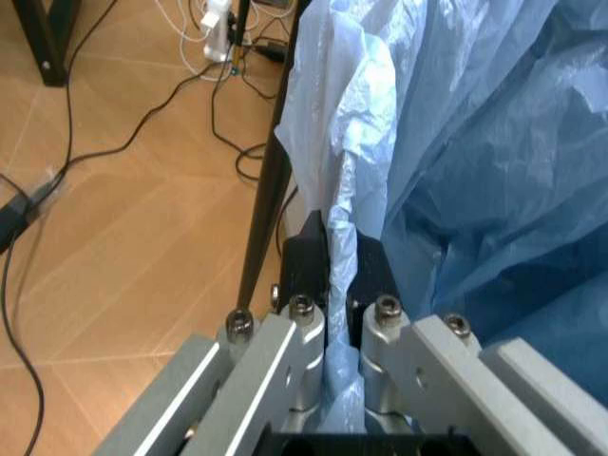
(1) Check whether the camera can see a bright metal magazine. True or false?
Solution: false
(2) Give the depth of the bag at (474, 142) relative to the camera. If something is missing from the image, reply null.
Solution: 7.1 inches
(3) Depth estimate for the spot at pixel (177, 243), please.
Solution: 32.5 inches
(4) Tell me the distance between the camera and the spot at pixel (516, 49).
Solution: 6.2 inches
